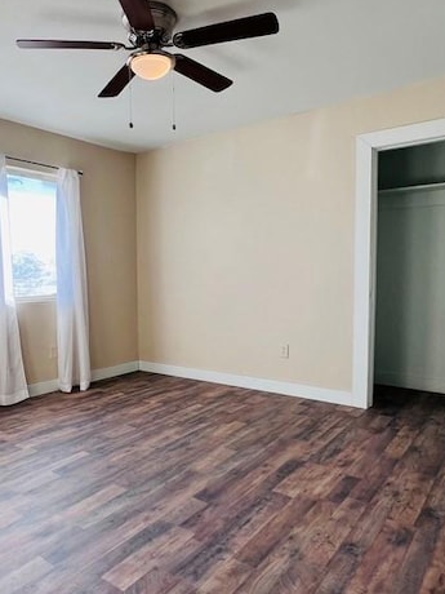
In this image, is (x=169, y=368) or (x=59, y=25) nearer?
(x=59, y=25)

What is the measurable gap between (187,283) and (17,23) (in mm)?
2983

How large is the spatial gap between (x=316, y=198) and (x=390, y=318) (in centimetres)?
154

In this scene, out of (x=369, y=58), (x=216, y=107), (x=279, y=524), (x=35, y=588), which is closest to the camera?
(x=35, y=588)

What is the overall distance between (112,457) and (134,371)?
2536mm

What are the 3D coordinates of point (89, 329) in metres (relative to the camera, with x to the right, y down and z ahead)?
(-1.46, 0.36, 4.74)

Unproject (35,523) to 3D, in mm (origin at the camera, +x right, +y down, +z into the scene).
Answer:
(-911, 1094, 2080)

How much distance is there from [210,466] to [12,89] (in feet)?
9.96

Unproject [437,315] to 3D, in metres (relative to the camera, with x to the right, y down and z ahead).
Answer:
(2.02, 0.18, 4.44)

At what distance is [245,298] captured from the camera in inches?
178

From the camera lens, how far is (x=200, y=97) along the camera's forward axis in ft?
11.7

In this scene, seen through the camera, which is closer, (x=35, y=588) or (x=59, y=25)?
(x=35, y=588)

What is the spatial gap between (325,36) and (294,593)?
2.87 meters

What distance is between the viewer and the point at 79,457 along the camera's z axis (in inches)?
111

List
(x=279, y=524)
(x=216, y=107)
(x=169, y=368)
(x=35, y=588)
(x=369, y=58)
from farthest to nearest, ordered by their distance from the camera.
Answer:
(x=169, y=368) → (x=216, y=107) → (x=369, y=58) → (x=279, y=524) → (x=35, y=588)

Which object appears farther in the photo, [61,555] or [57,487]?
[57,487]

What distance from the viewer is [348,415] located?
12.2ft

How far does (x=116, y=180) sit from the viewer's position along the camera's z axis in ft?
16.5

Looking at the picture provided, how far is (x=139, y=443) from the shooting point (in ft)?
10.0

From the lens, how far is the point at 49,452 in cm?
288

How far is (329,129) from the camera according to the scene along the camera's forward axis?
12.9 feet

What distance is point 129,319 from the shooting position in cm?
527

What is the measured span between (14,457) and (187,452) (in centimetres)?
113
